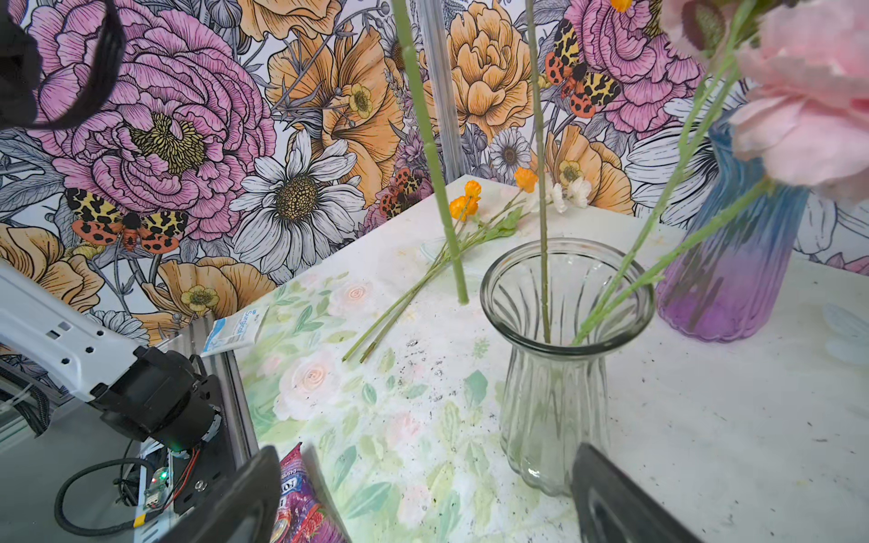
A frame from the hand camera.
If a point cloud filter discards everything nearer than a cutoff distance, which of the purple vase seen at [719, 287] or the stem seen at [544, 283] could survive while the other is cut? The purple vase.
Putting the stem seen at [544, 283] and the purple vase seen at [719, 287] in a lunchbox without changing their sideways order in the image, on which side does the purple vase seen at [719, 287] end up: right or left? Right.
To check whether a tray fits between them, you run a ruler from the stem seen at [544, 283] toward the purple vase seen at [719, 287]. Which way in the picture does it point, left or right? Right.
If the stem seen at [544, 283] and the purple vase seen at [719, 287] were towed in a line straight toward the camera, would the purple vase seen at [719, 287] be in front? No.
